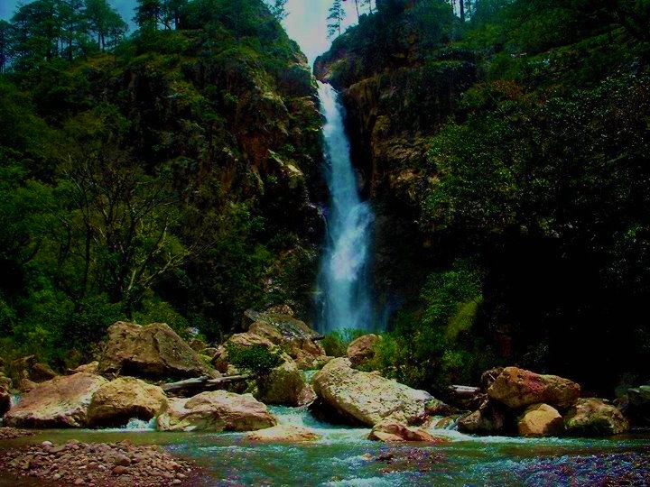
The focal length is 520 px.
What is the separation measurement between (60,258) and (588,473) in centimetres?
2153

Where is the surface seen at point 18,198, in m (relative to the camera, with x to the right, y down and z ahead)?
(-12.33, -1.80, 20.88)

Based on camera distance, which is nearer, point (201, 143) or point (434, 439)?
point (434, 439)

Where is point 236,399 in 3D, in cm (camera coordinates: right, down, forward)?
(-185, 325, 1078)

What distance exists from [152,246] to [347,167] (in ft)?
55.6

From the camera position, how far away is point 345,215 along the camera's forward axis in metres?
34.9

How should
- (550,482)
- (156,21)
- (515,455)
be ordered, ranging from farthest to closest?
1. (156,21)
2. (515,455)
3. (550,482)

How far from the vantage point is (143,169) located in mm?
33062

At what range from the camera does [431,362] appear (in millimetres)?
14320

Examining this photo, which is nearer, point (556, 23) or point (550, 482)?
point (550, 482)

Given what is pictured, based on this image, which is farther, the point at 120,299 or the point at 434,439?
the point at 120,299

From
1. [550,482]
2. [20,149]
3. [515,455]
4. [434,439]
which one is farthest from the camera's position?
[20,149]

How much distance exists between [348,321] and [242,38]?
25.3m

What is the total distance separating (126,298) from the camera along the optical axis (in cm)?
2031

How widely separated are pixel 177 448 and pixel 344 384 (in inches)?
180

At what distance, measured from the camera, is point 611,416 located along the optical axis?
29.5 ft

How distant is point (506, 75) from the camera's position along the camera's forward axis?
13.2 m

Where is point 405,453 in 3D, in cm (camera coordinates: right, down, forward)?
(116, 300, 742)

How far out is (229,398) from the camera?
10.9m

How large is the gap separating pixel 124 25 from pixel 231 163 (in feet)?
106

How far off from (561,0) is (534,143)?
4.76 metres

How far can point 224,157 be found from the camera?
109 feet

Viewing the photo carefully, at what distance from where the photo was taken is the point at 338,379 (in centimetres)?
1159
